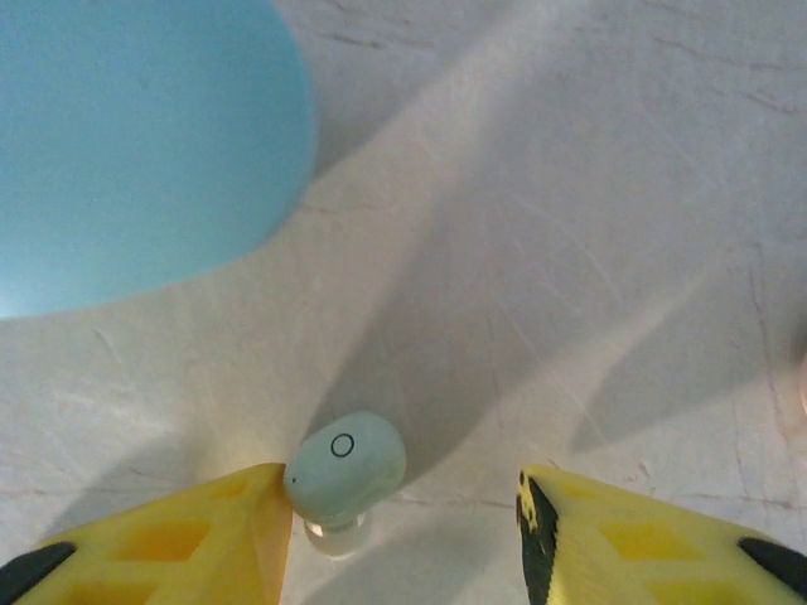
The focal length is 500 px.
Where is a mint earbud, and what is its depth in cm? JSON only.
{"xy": [343, 466], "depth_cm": 8.3}
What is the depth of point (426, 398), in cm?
9.3
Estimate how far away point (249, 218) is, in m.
0.059
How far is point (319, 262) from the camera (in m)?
0.085
